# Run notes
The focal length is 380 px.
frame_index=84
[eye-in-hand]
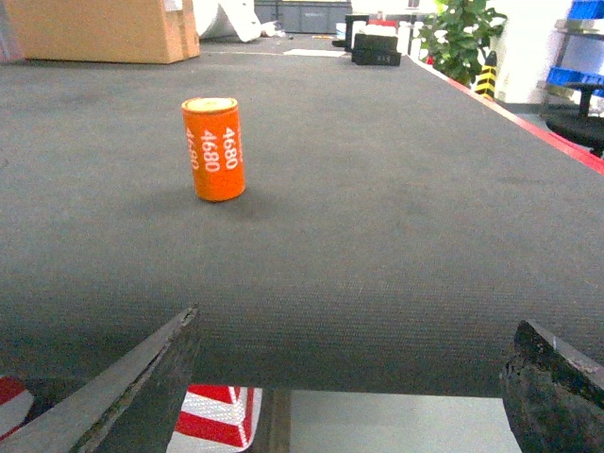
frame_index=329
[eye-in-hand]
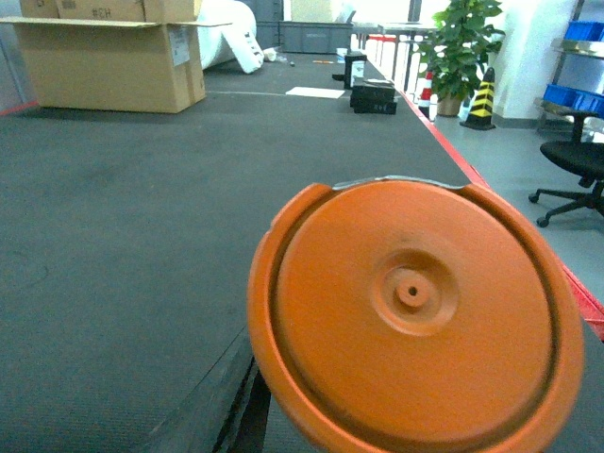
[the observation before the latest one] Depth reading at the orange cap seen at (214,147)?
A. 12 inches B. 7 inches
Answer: A.
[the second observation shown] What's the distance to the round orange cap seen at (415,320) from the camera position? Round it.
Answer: 3 inches
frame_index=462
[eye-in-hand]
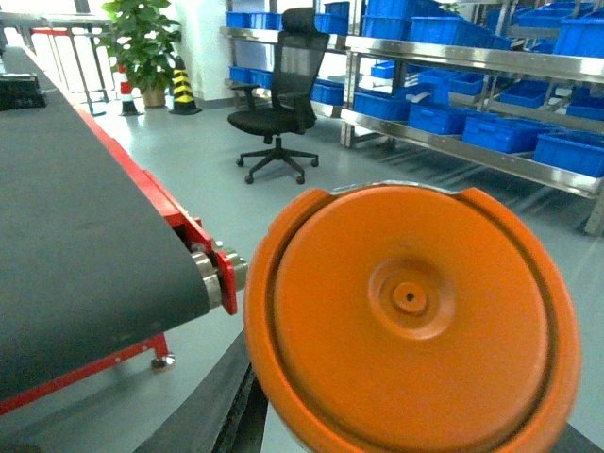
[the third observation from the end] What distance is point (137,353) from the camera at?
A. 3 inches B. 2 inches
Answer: A.
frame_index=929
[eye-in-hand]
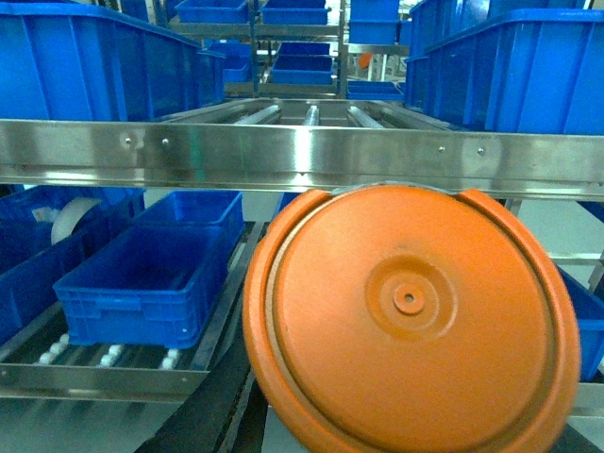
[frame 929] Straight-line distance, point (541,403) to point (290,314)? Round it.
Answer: 2 inches
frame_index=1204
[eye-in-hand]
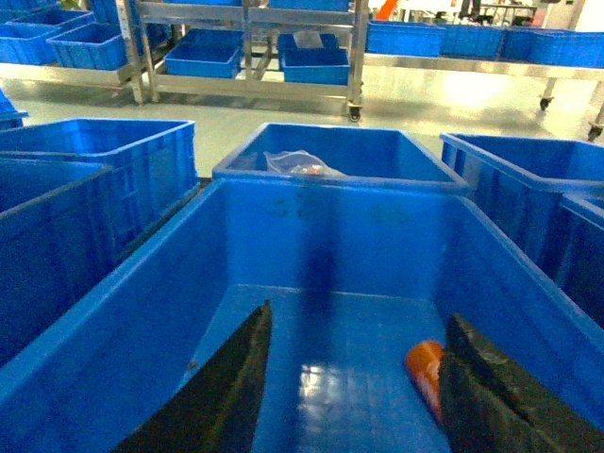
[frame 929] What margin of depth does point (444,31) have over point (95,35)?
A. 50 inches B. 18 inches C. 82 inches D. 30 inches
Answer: B.
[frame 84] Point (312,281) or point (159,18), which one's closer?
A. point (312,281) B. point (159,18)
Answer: A.
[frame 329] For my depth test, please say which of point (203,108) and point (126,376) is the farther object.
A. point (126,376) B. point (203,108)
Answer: B.
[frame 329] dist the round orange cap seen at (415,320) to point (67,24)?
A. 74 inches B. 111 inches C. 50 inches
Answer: C.
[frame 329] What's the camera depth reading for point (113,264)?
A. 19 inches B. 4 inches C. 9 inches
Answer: A.
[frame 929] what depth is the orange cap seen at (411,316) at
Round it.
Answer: 3 inches
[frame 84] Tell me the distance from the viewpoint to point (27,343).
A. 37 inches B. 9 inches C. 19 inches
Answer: B.
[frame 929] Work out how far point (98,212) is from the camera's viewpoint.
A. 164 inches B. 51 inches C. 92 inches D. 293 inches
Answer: B.
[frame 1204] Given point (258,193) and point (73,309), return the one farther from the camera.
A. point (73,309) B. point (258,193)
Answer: B.
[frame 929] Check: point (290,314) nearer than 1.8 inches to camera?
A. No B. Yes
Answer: A.
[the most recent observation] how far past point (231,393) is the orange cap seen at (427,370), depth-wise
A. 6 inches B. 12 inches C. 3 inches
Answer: B.
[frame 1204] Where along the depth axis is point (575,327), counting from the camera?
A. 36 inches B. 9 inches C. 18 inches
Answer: B.
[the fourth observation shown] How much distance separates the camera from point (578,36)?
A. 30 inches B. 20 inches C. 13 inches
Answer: B.
